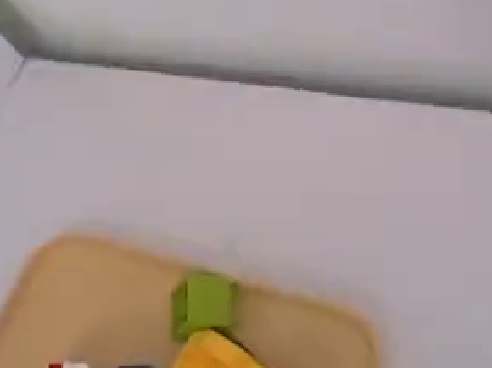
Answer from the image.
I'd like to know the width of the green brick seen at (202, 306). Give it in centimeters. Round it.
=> The green brick seen at (202, 306): about 4 centimeters.
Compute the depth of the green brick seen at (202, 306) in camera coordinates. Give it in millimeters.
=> Approximately 416 millimeters.
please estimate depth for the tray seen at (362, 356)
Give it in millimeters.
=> Around 389 millimeters.
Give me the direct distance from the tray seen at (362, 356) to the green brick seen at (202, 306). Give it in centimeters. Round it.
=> ~10 centimeters
